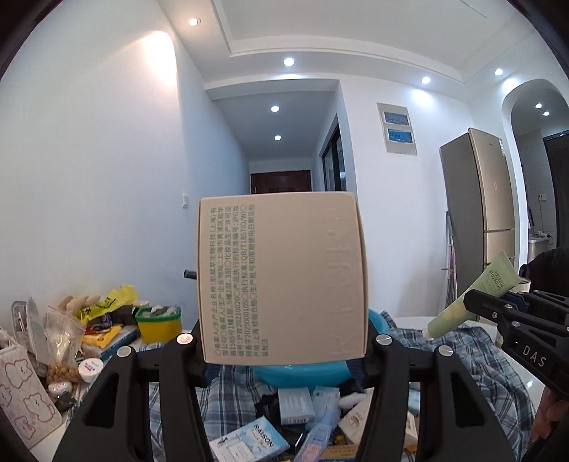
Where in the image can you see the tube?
(496, 279)

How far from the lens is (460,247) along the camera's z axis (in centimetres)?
147.0

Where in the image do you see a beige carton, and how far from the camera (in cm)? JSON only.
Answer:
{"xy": [281, 277], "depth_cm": 6.7}

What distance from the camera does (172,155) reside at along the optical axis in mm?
1180

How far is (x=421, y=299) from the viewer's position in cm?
166.8

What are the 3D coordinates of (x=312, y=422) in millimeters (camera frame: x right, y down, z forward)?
(39, 248, 218)

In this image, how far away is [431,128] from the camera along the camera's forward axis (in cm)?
157.1

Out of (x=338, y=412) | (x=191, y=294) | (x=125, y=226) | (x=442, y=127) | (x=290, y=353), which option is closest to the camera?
(x=290, y=353)

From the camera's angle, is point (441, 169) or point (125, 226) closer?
point (125, 226)

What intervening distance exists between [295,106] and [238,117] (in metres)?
0.727

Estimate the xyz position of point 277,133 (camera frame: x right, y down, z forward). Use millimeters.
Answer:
(-102, -1604, 3027)

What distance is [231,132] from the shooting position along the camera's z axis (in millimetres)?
2737

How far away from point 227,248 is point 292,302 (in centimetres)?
2.7

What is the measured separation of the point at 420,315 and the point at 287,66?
101.31 inches

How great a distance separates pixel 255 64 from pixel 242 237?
2.057 m

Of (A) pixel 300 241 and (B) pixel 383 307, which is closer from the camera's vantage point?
(A) pixel 300 241

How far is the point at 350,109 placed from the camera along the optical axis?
62.69 inches

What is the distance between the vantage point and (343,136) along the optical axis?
1.792m

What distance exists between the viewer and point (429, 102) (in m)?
1.552
